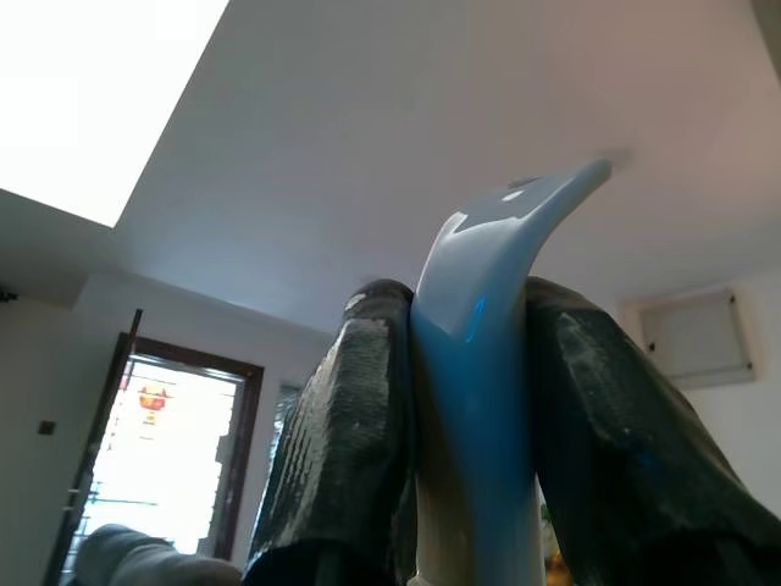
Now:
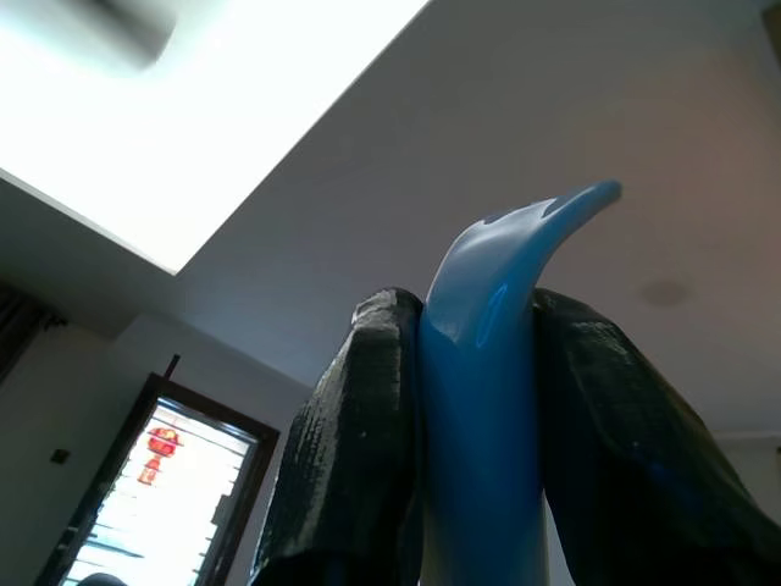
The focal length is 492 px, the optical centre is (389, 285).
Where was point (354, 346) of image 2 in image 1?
on the gripper
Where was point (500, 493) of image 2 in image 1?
on the gripper
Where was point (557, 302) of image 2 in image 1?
on the gripper
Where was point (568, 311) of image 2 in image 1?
on the gripper
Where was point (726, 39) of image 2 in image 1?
out of view
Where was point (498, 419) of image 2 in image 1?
on the gripper
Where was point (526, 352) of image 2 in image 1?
on the gripper
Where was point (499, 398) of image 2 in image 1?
on the gripper
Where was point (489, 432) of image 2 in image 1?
on the gripper
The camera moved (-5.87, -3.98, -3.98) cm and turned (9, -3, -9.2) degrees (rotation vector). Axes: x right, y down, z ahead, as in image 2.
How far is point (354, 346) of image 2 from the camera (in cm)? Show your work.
In image 1: it moves with the camera, so can't triangulate
Depth ≈ 7.0 cm
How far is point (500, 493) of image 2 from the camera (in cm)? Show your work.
In image 1: it moves with the camera, so can't triangulate
Depth ≈ 7.2 cm
